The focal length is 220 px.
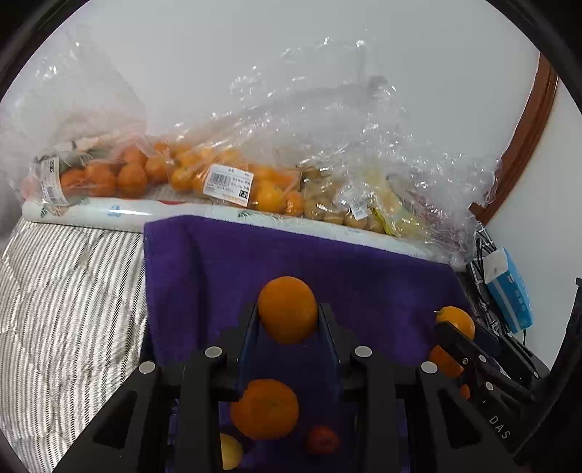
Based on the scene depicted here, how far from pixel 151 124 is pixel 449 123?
19.47 inches

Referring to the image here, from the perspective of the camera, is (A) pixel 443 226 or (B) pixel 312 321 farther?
(A) pixel 443 226

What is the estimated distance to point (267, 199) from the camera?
0.23m

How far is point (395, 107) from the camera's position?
10.22 inches

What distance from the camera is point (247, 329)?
93 mm

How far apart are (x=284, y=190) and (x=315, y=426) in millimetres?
231

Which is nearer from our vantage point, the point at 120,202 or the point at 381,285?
the point at 120,202

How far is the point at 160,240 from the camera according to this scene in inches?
5.61

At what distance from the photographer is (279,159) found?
0.26 meters

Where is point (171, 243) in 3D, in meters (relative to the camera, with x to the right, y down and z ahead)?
(-0.083, -0.006, 0.146)

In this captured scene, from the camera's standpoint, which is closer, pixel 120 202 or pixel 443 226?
pixel 120 202

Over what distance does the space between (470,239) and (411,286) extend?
11.3 centimetres

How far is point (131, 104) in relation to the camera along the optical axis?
0.16 metres

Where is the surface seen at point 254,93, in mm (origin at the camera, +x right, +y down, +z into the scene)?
(-38, -181, 205)

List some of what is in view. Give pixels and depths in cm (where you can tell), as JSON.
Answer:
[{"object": "white roll", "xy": [91, 213]}, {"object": "small red fruit", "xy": [323, 439], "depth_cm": 10.1}, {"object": "round orange", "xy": [287, 309], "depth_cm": 10.4}, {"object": "purple towel", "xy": [291, 255], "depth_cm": 19.6}]

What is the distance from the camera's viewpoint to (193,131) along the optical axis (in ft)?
0.74

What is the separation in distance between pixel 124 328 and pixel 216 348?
11.1 cm

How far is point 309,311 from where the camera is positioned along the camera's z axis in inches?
4.18
